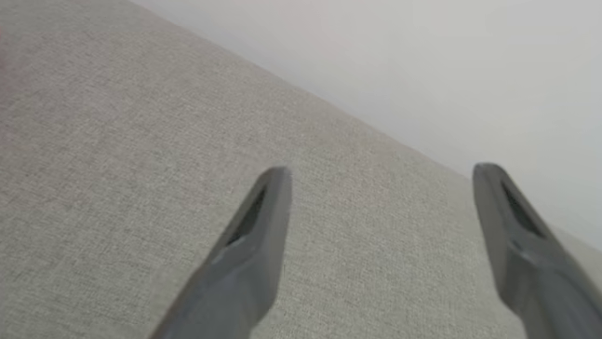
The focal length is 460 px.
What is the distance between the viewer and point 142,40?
15.32 inches

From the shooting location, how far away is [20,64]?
31.3cm

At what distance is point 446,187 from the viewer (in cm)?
40.3

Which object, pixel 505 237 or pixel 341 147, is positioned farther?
pixel 341 147

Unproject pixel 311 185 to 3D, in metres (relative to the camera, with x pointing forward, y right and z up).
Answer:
(0.333, 0.008, -0.011)

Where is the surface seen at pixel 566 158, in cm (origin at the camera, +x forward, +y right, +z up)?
(62.0, 38.7, 1.1)

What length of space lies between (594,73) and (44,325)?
0.610 meters

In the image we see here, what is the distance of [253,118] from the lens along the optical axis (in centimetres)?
36.4

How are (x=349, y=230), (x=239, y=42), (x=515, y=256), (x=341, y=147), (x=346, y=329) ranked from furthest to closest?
(x=239, y=42), (x=341, y=147), (x=349, y=230), (x=346, y=329), (x=515, y=256)

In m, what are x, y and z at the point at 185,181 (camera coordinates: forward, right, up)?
(0.292, -0.067, -0.006)

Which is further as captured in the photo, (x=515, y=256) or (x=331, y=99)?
(x=331, y=99)

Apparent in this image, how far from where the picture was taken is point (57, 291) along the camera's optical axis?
0.737ft

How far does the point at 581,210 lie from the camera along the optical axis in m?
0.674

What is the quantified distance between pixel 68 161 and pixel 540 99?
543mm

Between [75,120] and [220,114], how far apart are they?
94 millimetres

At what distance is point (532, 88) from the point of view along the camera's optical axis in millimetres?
562

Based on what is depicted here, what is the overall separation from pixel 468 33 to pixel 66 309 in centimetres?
49.0

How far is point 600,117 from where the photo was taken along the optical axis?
57.2 cm

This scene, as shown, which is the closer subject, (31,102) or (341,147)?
(31,102)

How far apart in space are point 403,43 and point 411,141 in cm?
14.8

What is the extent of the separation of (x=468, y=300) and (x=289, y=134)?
7.06 inches

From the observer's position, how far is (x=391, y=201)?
35.6cm

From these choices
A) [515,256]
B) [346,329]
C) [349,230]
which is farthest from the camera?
[349,230]
